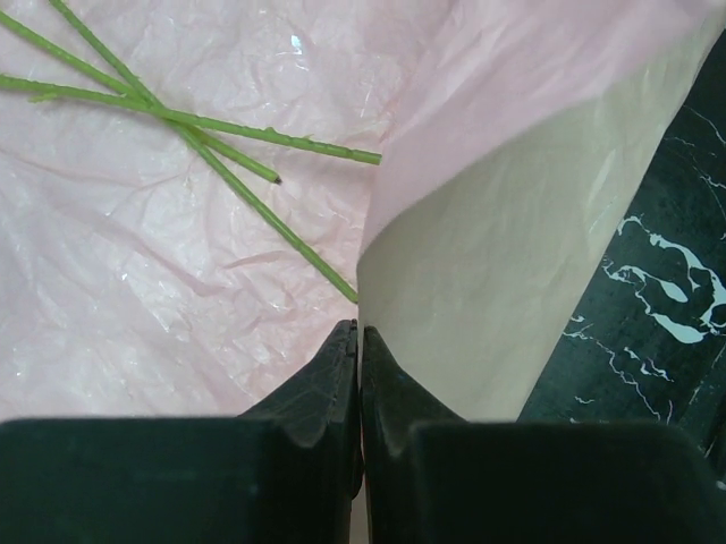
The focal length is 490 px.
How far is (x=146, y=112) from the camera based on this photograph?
23.8 cm

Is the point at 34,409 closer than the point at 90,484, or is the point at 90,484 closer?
the point at 90,484

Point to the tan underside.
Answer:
(506, 261)

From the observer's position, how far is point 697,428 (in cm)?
23.6

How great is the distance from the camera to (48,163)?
0.828ft

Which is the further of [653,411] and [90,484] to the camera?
[653,411]

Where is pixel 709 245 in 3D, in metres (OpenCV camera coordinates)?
(0.171, -0.013, 0.239)

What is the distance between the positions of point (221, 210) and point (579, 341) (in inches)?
7.44

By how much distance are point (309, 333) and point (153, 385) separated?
82 millimetres

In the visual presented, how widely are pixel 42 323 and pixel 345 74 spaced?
0.199 meters

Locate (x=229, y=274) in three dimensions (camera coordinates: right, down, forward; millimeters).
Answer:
(-67, 2, 245)

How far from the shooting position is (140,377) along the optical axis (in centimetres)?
24.4

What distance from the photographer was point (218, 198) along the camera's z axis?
9.76 inches

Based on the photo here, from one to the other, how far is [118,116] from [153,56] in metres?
0.036

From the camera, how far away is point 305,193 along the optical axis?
0.246 metres

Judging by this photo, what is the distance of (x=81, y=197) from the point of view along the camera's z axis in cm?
25.1

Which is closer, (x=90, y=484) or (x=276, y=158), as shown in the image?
(x=90, y=484)

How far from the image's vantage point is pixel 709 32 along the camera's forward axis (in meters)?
0.241
